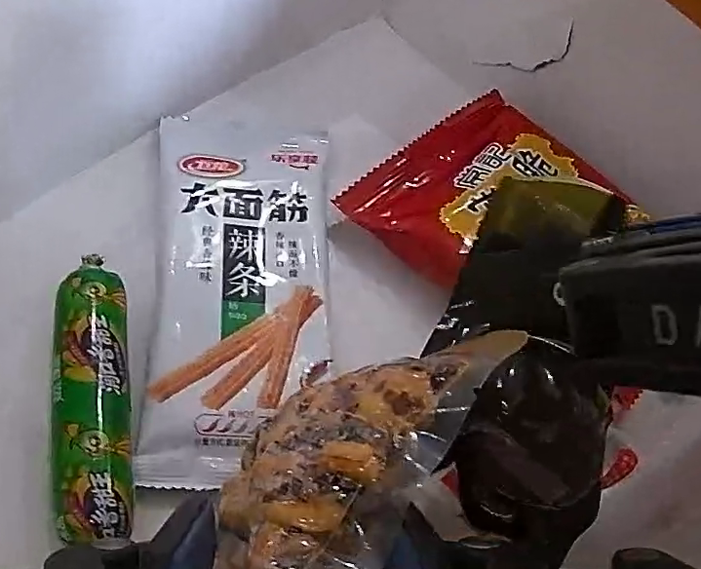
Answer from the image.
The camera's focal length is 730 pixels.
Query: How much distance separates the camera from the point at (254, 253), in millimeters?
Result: 235 millimeters
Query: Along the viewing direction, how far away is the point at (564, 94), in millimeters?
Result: 273 millimeters
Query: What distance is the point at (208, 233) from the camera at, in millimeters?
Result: 233 millimeters
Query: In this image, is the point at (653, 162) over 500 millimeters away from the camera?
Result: no
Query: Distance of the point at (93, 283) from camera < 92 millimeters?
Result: no
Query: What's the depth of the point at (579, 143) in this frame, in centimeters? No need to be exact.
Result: 28 centimeters
